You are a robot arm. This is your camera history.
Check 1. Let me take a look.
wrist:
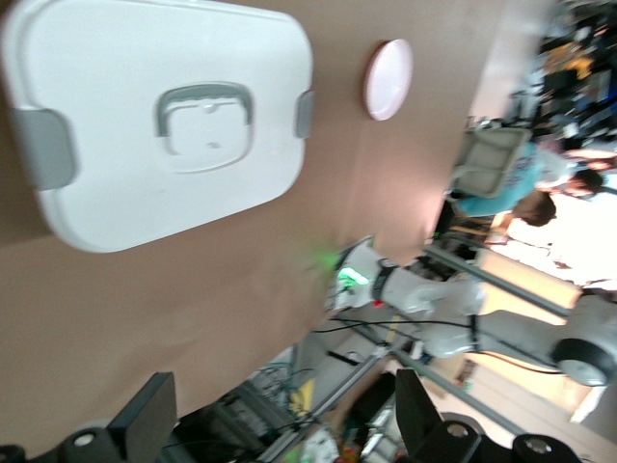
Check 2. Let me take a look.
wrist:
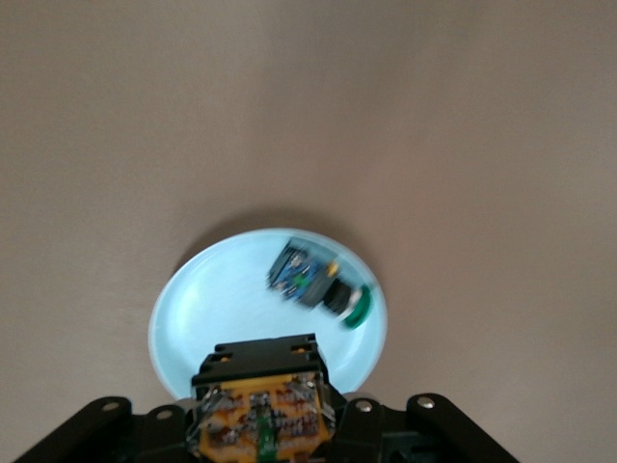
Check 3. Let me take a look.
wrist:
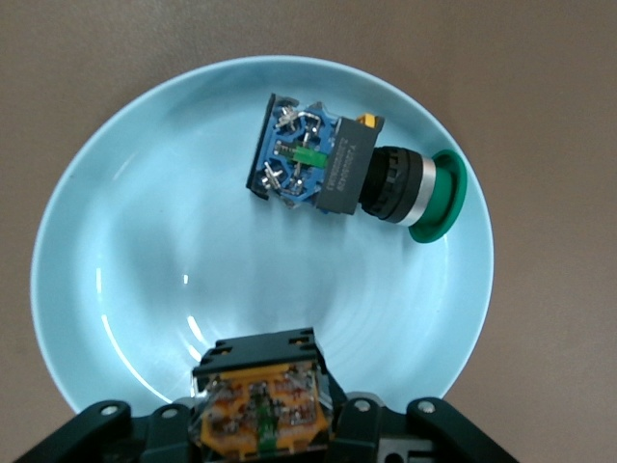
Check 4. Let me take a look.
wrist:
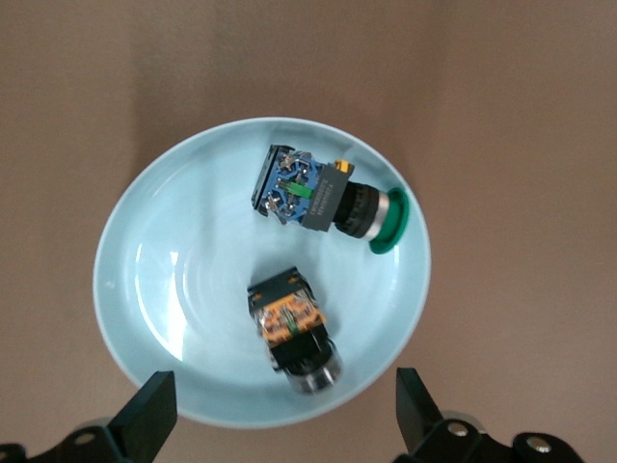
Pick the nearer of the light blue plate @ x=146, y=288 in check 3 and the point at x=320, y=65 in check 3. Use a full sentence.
For the light blue plate @ x=146, y=288 in check 3 versus the point at x=320, y=65 in check 3, closer to the camera is the point at x=320, y=65 in check 3.
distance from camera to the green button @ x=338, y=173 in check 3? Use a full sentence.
The camera depth at the green button @ x=338, y=173 in check 3 is 12.9 cm.
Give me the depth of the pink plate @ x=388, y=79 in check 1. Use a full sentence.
From the lens, the pink plate @ x=388, y=79 in check 1 is about 90.4 cm away.
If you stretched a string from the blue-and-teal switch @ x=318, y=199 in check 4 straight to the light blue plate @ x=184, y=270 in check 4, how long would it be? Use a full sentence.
The vector from the blue-and-teal switch @ x=318, y=199 in check 4 to the light blue plate @ x=184, y=270 in check 4 has a length of 8.8 cm.
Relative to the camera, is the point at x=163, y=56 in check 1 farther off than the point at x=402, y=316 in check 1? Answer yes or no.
no
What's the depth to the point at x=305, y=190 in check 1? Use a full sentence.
The z-distance from the camera to the point at x=305, y=190 in check 1 is 85.2 cm.
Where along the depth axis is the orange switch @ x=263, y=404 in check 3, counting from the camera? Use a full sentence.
The orange switch @ x=263, y=404 in check 3 appears at a camera distance of 9.6 cm.
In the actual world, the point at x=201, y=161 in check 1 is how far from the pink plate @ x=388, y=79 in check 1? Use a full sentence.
From the point at x=201, y=161 in check 1 to the pink plate @ x=388, y=79 in check 1 it is 64.3 cm.
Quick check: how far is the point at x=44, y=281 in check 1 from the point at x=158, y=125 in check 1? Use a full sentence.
A straight line from the point at x=44, y=281 in check 1 to the point at x=158, y=125 in check 1 would be 29.5 cm long.
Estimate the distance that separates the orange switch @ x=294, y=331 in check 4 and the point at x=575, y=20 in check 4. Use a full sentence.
Measured point to point, the orange switch @ x=294, y=331 in check 4 and the point at x=575, y=20 in check 4 are 24.7 cm apart.
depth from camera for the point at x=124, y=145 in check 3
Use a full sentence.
The point at x=124, y=145 in check 3 lies at roughly 13.3 cm from the camera.
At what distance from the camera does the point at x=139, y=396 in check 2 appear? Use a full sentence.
The distance between the camera and the point at x=139, y=396 in check 2 comes out to 32.0 cm.
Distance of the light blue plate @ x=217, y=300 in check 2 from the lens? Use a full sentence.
Relative to the camera, the light blue plate @ x=217, y=300 in check 2 sits at a depth of 29.8 cm.
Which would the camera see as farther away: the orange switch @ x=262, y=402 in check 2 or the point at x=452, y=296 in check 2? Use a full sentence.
Seen from the camera, of the orange switch @ x=262, y=402 in check 2 and the point at x=452, y=296 in check 2 the further one is the point at x=452, y=296 in check 2.
